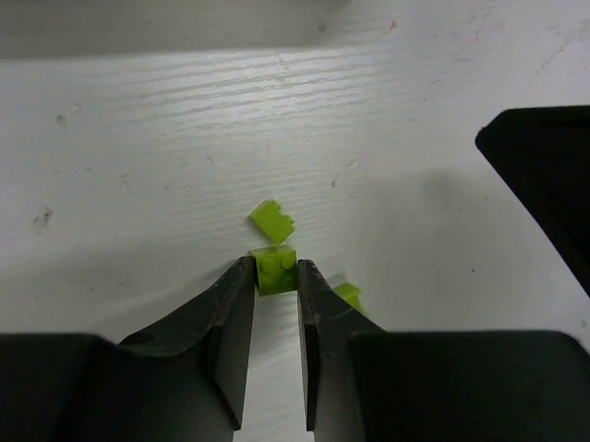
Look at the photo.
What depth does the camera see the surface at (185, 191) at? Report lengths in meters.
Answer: 0.147 meters
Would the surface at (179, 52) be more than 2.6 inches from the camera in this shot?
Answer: yes
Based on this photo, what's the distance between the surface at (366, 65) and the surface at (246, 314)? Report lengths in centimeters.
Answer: 11.5 centimeters
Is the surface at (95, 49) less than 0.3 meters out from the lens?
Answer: yes
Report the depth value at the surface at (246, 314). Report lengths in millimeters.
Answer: 113 millimeters
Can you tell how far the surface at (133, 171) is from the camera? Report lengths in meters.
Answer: 0.141 meters
